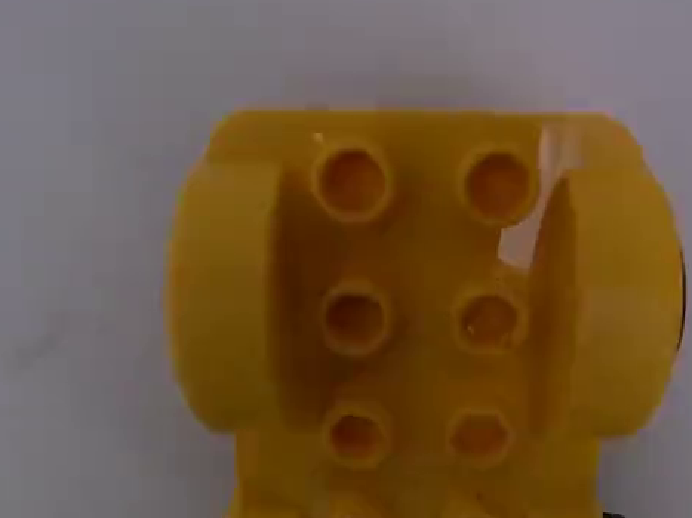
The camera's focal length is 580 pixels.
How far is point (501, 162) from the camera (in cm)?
6.2
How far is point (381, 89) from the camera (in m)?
0.090
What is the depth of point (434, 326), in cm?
7.0
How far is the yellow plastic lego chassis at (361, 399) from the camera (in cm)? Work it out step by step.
True span ≈ 5.3 cm
Endpoints: (187, 399), (660, 399)
Span in pixels = 660 - 187 = 473 px
Depth = focal length × true span / span in pixels = 580 × 5.3 / 473 = 6.5 cm
